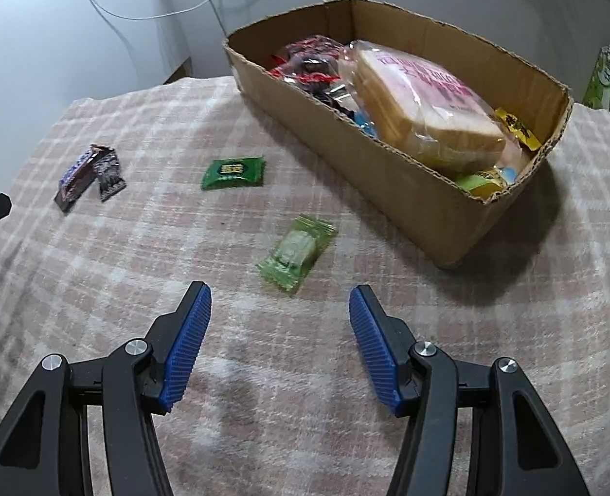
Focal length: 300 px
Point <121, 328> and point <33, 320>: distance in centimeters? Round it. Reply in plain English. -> approx 10 centimeters
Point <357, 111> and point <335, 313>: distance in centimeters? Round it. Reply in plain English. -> approx 14 centimeters
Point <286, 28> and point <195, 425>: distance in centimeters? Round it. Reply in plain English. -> approx 33 centimeters
